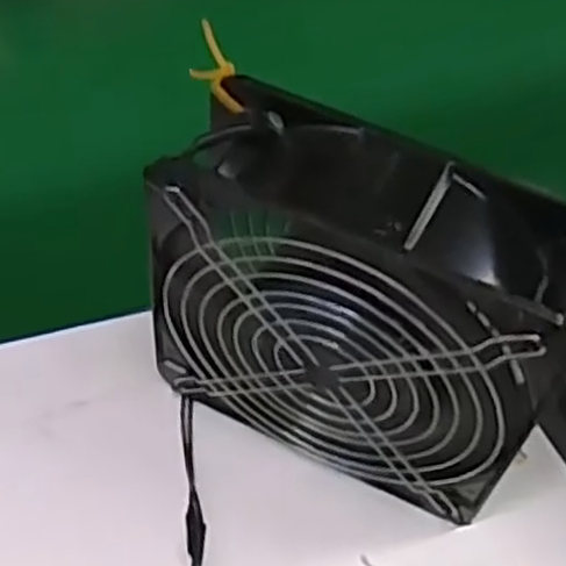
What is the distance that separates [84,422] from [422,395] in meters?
0.160

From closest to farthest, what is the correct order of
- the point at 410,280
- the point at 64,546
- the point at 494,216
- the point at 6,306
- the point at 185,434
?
the point at 410,280 < the point at 494,216 < the point at 64,546 < the point at 185,434 < the point at 6,306

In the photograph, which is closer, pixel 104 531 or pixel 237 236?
pixel 237 236

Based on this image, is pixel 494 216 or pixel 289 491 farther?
pixel 289 491

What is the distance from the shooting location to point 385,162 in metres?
0.299

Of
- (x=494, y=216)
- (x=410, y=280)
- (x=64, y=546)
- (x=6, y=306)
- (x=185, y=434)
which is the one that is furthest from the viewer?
(x=6, y=306)

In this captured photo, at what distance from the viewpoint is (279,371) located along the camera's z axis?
34.7 cm

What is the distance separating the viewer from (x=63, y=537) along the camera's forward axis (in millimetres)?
359

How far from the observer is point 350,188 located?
293 mm

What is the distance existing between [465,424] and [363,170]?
96mm

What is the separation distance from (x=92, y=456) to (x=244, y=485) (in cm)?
6.7

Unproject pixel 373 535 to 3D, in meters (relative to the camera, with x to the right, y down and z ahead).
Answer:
(0.038, 0.107, 0.380)

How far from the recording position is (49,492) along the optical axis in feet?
1.209

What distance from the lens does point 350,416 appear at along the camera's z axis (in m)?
0.347

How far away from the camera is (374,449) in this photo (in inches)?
13.95

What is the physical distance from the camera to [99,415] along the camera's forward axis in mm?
399

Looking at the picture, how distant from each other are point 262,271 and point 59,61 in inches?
36.50

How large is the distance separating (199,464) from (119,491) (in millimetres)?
38

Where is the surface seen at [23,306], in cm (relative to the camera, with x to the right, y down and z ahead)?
(-34.4, 3.1, 117.8)

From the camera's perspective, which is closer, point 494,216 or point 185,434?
point 494,216

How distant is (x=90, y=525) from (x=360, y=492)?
118 mm

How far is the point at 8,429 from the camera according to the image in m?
0.387

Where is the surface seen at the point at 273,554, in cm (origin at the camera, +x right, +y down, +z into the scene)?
(-0.4, 11.2, 36.8)
